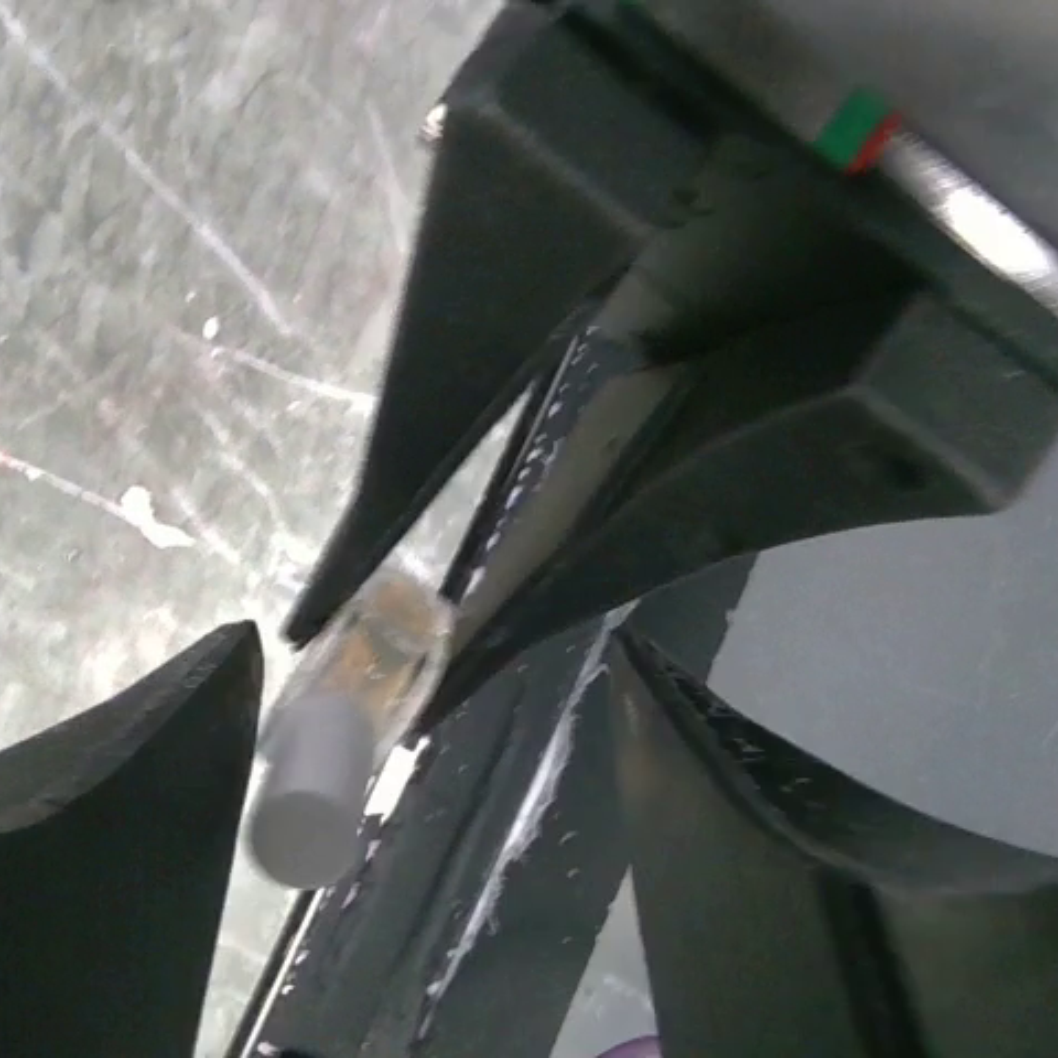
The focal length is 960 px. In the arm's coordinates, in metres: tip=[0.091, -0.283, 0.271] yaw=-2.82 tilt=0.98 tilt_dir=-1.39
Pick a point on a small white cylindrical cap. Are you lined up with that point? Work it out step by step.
Small white cylindrical cap: pixel (318, 739)
Where the gripper would land, going straight down: (342, 623)
Gap right in the picture ≈ -0.019 m
Gap up in the picture ≈ -0.012 m
Picture right, in the arm's axes = (cos(yaw), sin(yaw)) = (cos(-2.82), sin(-2.82)) = (-0.949, -0.316)
Picture up, in the arm's axes = (-sin(yaw), cos(yaw)) = (0.316, -0.949)
Move = gap right × picture right + gap up × picture up = -0.019 × (-0.949, -0.316) + (-0.012) × (0.316, -0.949) = (0.014, 0.017) m
Target = tip + move = (0.091, -0.283) + (0.014, 0.017) = (0.105, -0.266) m
Distance to move = √(0.014² + 0.017²) = 0.022 m
Lined up (within 0.02 m)? 0.022 ≥ 0.02, so no
